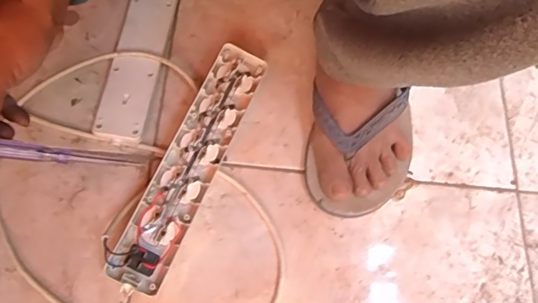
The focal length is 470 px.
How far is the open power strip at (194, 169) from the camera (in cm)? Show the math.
Opposite edges: (239, 48), (120, 283)
True span ≈ 27.7 cm
Span in pixels = sqrt((239 - 120)^2 + (283 - 48)^2) = 263 px
Distance from the camera = focal length * true span / span in pixels = 470 * 27.7 / 263 = 49.5 cm
